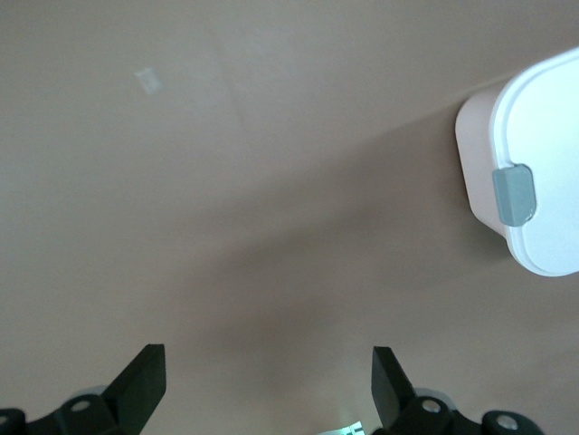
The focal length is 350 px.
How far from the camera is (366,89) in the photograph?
0.469 m

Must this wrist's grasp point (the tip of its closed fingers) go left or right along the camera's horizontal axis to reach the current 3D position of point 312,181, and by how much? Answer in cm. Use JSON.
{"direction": "right", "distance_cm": 3.9}

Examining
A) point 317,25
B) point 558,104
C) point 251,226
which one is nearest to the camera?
point 558,104

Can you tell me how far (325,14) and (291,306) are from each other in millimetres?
415

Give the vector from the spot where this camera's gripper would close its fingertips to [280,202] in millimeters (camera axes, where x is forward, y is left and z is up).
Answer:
(342, 7, 89)

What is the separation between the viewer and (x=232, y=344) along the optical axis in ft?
1.865

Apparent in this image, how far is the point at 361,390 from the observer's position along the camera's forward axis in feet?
1.992

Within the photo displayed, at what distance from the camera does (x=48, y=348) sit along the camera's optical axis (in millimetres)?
551

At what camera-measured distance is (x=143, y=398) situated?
0.129 m

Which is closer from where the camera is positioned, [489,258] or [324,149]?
[324,149]

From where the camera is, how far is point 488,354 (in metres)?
0.602

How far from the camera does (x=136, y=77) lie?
0.449m

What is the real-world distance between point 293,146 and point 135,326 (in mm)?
372

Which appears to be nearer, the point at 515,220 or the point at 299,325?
the point at 515,220

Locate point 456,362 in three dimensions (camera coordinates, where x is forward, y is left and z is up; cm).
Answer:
(60.2, -28.4, -24.4)

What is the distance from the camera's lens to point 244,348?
571 mm

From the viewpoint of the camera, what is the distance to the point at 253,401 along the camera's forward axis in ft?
1.977

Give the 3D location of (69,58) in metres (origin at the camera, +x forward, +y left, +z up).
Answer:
(0.438, 0.281, 0.205)

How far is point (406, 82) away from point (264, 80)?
191mm

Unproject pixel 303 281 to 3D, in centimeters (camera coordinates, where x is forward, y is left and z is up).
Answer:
(54.3, -1.7, -9.2)

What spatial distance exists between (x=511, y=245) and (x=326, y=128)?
0.268 meters

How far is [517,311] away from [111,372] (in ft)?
2.228

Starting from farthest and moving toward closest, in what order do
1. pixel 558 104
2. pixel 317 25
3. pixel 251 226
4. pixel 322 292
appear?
pixel 322 292 → pixel 251 226 → pixel 317 25 → pixel 558 104

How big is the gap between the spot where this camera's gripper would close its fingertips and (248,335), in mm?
423

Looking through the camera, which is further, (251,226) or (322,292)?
(322,292)

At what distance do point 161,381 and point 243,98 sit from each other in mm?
391

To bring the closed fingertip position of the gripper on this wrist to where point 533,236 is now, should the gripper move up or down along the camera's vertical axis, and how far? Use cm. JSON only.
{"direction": "up", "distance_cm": 4.6}
